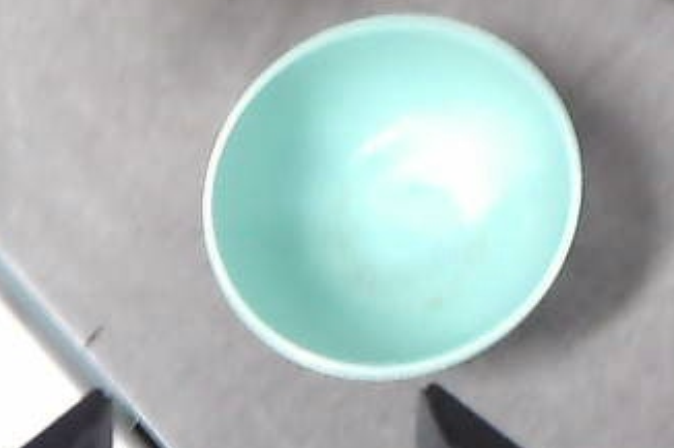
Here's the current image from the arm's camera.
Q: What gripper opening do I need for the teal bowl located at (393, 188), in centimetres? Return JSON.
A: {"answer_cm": 11.9}
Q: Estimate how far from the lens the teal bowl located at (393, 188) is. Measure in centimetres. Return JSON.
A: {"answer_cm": 35.0}
